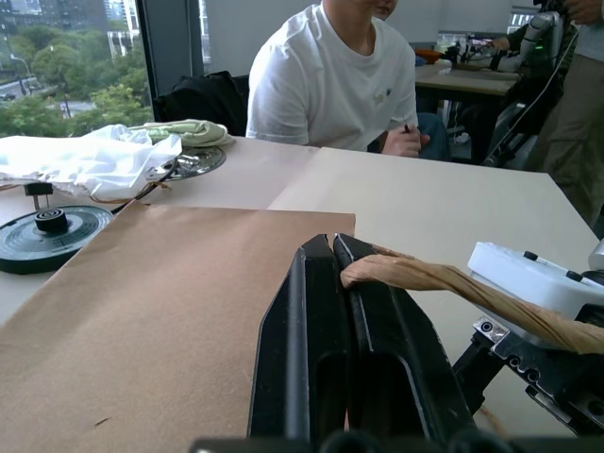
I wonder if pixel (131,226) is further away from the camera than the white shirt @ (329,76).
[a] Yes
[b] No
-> [b]
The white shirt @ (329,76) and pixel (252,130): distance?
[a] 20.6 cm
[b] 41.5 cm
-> [a]
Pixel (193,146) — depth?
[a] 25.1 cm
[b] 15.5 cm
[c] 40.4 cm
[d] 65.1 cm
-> [d]
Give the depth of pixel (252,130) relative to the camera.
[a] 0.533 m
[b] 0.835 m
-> [b]
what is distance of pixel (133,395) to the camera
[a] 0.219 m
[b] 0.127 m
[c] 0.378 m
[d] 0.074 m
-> [b]
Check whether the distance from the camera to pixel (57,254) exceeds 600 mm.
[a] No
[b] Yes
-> [a]
